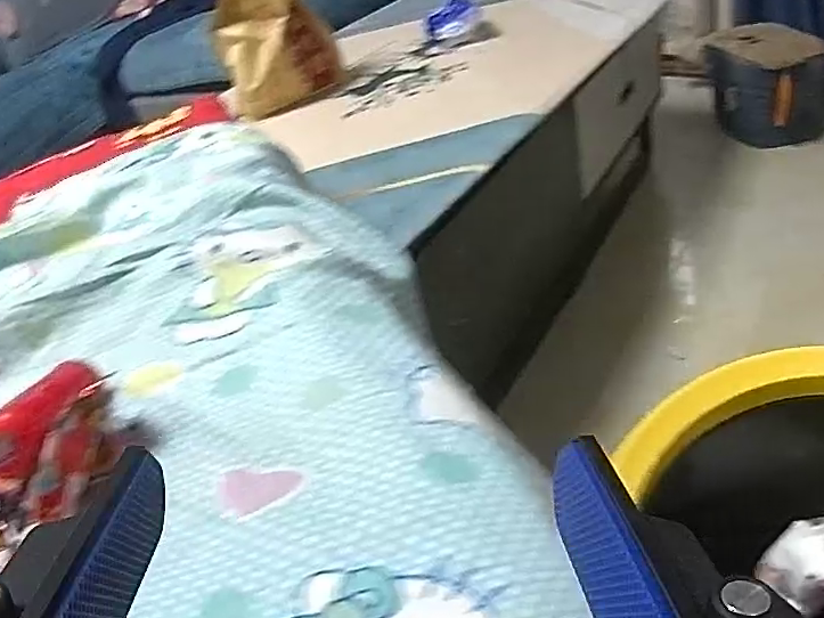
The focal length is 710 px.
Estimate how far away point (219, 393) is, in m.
0.341
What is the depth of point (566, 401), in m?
1.032
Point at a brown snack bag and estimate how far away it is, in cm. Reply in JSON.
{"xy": [277, 48], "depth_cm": 107.3}
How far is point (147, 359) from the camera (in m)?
0.378
